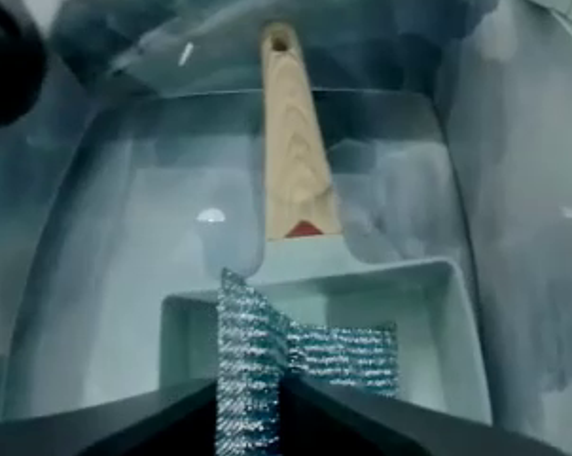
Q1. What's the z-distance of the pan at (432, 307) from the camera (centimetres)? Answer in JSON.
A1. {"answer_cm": 16.0}

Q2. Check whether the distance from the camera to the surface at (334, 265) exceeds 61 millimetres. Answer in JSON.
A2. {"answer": true}

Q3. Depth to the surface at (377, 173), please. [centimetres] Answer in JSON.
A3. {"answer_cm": 21.4}

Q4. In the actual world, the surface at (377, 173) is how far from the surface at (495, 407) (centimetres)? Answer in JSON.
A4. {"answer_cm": 17.4}

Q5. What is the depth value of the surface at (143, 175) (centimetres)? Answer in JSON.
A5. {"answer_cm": 22.3}

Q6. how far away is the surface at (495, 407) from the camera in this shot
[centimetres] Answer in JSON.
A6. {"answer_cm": 12.4}

